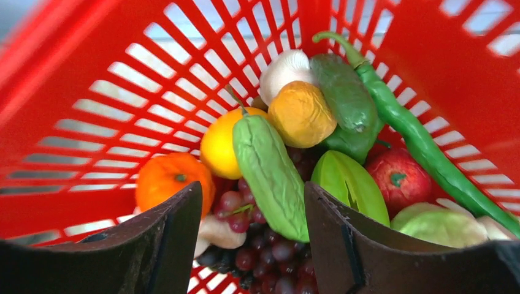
Operator: Camera view: the long green toy cucumber near 270,171 left or right of the gripper?
Robot: right
Operator: Which way, and how far, should the hand shift sideways to be centered on the purple grapes near 263,252? Measure in millimetres.
Robot: right: 8
